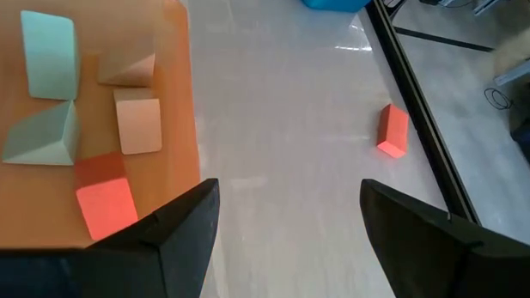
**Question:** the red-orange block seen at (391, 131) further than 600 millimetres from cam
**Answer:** No.

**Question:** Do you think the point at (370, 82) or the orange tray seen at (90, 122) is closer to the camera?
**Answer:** The orange tray seen at (90, 122) is nearer.

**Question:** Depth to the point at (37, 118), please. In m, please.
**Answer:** It's about 0.179 metres away.

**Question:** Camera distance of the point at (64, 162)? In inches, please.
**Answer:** The depth is 7.2 inches.

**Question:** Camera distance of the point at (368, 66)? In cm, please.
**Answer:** It's roughly 38.4 centimetres from the lens.

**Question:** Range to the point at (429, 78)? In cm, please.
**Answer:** Around 205.6 centimetres.

